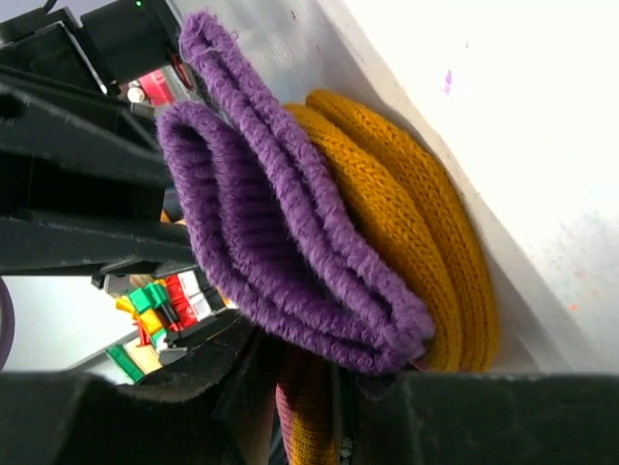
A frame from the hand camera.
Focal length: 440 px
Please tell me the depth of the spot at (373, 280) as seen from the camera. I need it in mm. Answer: The spot at (373, 280) sits about 76 mm away.
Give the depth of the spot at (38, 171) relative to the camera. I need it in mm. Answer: The spot at (38, 171) sits about 155 mm away.
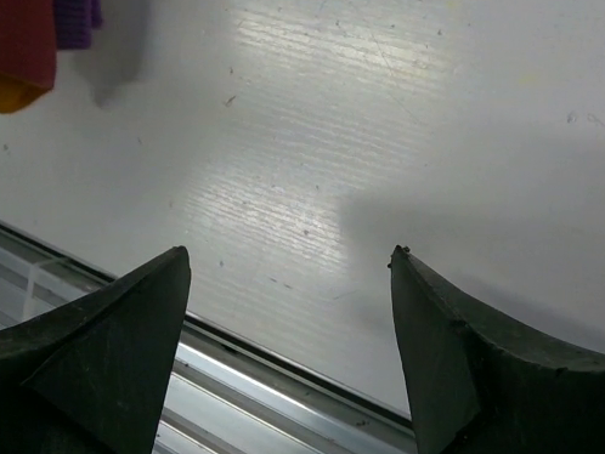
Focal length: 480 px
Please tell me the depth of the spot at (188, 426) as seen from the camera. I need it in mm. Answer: The spot at (188, 426) sits about 256 mm away.
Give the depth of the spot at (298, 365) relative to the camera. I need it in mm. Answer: The spot at (298, 365) sits about 230 mm away.
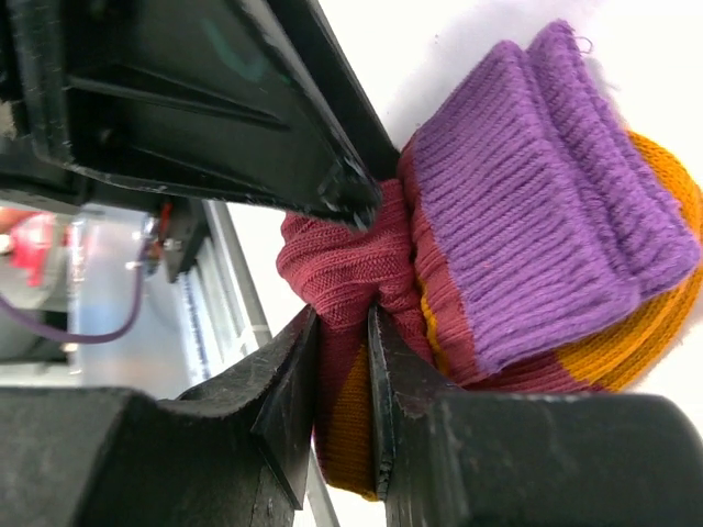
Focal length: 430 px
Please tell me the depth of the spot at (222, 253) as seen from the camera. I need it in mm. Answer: The spot at (222, 253) sits about 295 mm away.
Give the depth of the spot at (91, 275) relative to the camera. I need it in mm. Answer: The spot at (91, 275) sits about 705 mm away.
